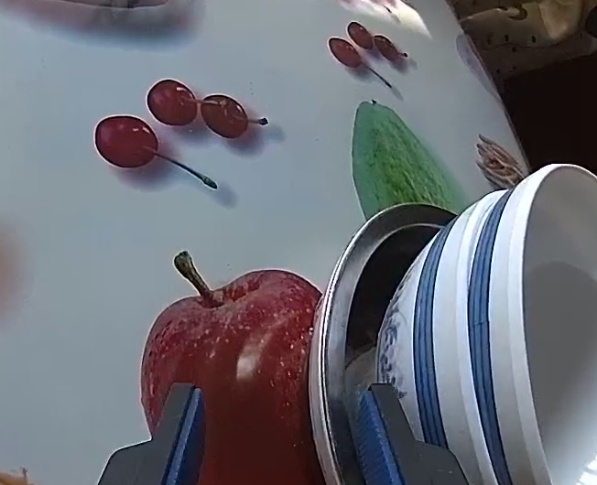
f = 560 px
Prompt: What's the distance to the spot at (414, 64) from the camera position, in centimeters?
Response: 31.1

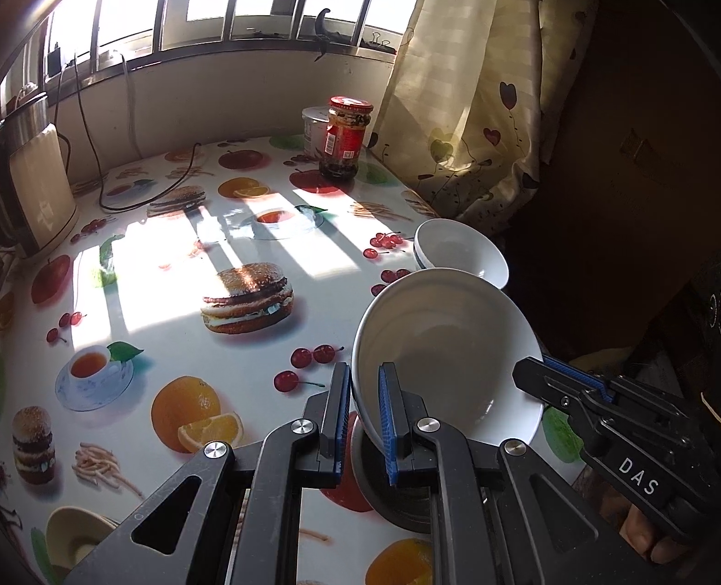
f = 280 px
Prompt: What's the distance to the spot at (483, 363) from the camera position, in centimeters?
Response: 15.7

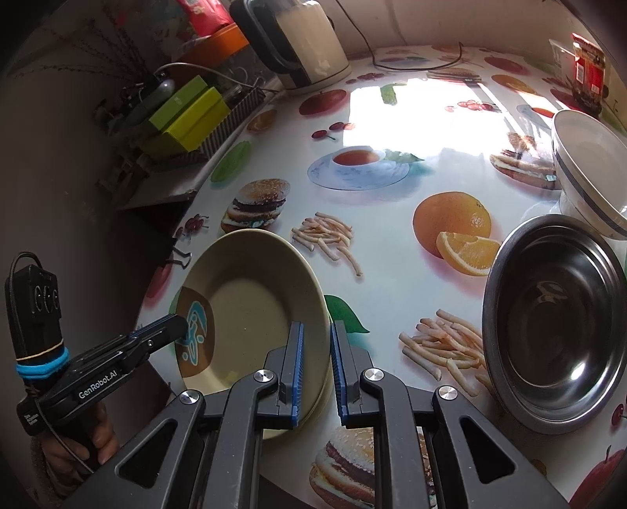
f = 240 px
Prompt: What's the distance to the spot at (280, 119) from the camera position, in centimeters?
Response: 35.2

